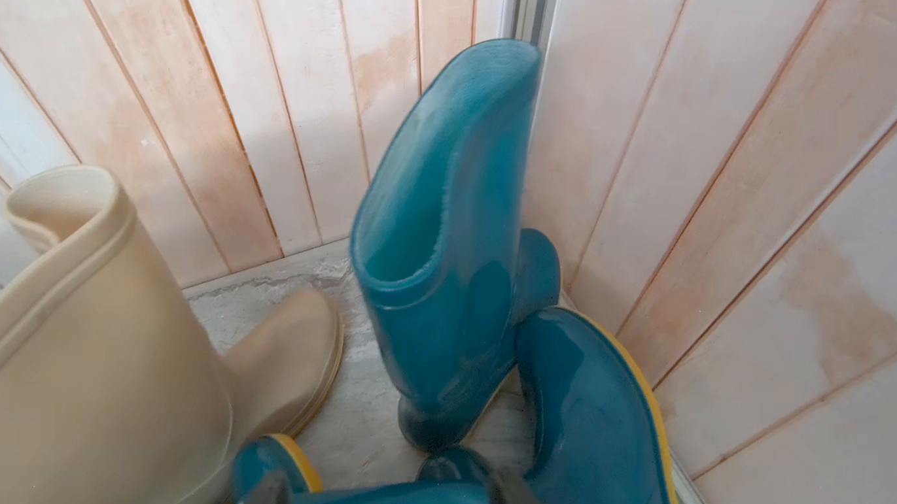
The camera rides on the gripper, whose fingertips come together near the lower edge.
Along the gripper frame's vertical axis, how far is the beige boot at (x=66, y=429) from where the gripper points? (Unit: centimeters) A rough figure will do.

6 cm down

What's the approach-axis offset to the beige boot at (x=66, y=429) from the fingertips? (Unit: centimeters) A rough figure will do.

7 cm

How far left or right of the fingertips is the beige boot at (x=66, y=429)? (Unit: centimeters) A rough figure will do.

14 cm to the left

